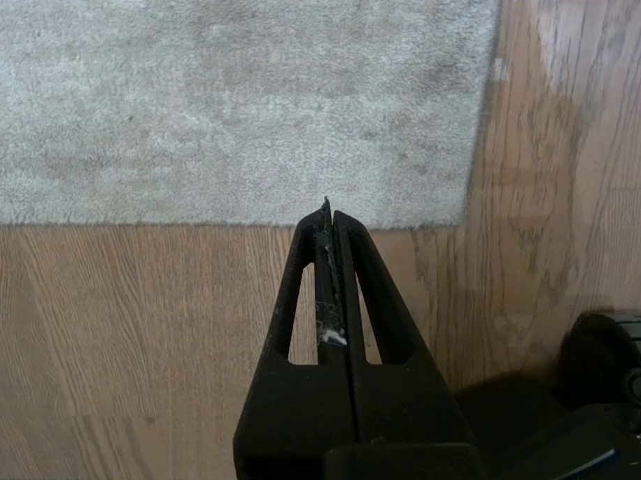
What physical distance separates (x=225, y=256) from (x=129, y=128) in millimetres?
166

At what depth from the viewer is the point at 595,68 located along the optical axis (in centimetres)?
44.0

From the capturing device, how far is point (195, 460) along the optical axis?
0.626 m

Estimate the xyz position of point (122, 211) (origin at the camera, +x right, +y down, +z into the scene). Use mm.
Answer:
(-209, -30, 468)

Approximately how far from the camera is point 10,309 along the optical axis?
0.525 meters

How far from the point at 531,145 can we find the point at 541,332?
23.2cm

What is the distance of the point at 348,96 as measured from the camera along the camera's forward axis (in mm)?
427

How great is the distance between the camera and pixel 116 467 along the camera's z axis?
2.072 ft

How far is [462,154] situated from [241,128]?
21.7 centimetres

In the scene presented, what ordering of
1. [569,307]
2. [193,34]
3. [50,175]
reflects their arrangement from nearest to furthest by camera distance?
[193,34] → [50,175] → [569,307]

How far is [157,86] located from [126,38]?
4.8 centimetres

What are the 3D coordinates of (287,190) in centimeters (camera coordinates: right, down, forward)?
(-3.4, -5.0, 46.0)

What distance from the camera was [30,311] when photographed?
52.6cm

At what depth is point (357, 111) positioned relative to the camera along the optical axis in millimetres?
432

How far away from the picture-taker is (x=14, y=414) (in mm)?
595

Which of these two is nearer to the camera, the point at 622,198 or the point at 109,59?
the point at 109,59

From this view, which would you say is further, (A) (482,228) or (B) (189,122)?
(A) (482,228)

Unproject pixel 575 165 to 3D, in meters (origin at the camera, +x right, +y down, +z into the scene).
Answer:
(0.258, -0.075, 0.478)

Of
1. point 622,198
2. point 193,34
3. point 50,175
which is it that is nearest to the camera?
point 193,34

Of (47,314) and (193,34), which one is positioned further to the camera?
(47,314)

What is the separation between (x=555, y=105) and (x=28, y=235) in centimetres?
56.6

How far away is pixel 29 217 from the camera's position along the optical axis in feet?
1.541

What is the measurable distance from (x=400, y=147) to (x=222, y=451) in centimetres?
47.2
